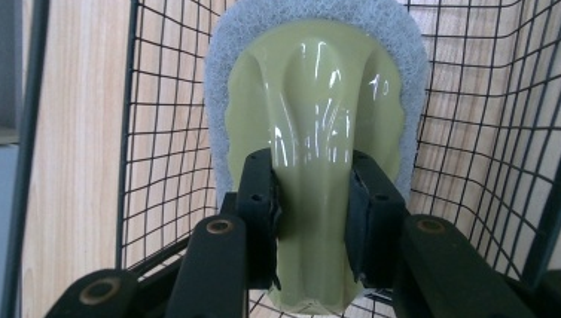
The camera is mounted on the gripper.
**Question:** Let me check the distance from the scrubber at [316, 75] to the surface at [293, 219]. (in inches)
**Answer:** About 1.6 in apart.

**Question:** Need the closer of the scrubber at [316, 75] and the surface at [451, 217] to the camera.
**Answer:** The scrubber at [316, 75] is closest.

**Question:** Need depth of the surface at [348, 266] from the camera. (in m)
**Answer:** Its depth is about 0.093 m.

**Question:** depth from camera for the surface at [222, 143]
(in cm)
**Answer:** The surface at [222, 143] sits about 12.9 cm away.

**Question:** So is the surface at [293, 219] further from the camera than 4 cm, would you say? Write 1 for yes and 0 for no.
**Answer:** 1

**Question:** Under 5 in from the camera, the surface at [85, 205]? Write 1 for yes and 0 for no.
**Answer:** 0

